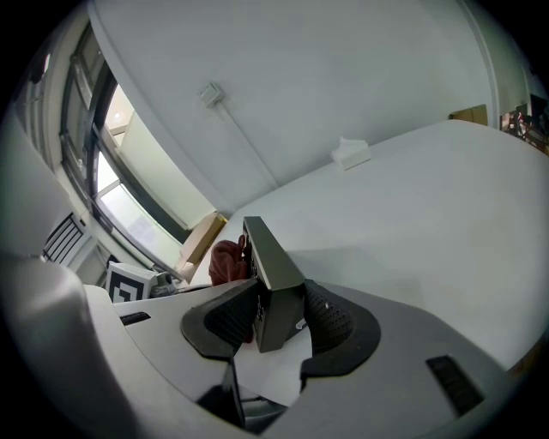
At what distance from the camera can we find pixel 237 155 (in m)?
0.531

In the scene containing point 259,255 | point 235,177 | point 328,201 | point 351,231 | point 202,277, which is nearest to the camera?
point 259,255

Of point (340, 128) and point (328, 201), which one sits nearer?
point (328, 201)

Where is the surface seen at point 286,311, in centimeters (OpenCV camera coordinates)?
(0.6, 7.5, 9.1)

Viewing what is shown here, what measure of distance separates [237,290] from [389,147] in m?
0.533

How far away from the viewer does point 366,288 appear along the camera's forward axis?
0.133m

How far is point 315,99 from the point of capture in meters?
0.373

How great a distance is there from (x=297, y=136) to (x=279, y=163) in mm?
135

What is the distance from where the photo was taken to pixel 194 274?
44.8cm

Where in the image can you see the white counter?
(429,197)

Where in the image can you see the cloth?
[225, 261]

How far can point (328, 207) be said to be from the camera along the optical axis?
0.953 ft

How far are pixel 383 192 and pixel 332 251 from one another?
16.4cm

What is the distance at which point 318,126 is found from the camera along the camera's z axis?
0.434 m

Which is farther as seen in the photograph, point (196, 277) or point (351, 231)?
point (196, 277)

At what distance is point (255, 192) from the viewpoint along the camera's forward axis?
2.093 feet

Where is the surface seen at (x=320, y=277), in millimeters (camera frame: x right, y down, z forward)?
(65, 91, 184)

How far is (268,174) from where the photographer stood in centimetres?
57.9

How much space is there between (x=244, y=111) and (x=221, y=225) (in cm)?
53.9
